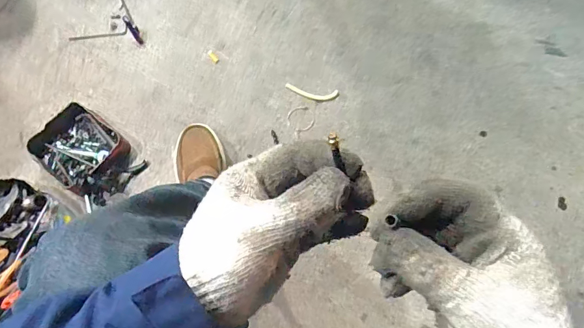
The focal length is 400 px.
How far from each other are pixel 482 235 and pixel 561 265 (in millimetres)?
727

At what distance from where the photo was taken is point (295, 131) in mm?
890

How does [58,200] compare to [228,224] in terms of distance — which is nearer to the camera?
[228,224]

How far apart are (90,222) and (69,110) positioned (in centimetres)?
62.7

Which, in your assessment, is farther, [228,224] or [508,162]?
[508,162]

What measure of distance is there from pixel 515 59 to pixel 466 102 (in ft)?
0.503

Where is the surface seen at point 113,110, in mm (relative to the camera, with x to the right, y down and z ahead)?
(-403, -120, 908)

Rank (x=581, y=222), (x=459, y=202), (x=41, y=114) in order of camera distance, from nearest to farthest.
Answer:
(x=459, y=202), (x=581, y=222), (x=41, y=114)

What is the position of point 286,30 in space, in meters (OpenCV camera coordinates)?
(-0.012, -0.319, 0.964)

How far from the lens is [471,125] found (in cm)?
89.3

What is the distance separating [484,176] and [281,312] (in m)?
0.511

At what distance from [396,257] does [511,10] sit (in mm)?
949

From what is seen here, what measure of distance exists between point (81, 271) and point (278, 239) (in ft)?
0.605

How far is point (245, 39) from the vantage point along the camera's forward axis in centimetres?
96.1

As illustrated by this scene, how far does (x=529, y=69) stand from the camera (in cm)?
91.8

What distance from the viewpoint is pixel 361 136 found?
0.891 metres

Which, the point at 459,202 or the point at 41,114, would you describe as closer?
the point at 459,202

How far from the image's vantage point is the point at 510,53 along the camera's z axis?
36.68 inches

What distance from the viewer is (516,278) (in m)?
0.231

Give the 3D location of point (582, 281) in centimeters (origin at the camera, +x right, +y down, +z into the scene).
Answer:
(58.2, 23.6, 81.0)

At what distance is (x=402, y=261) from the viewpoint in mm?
238

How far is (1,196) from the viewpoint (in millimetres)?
817

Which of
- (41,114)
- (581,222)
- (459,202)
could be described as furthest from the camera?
(41,114)
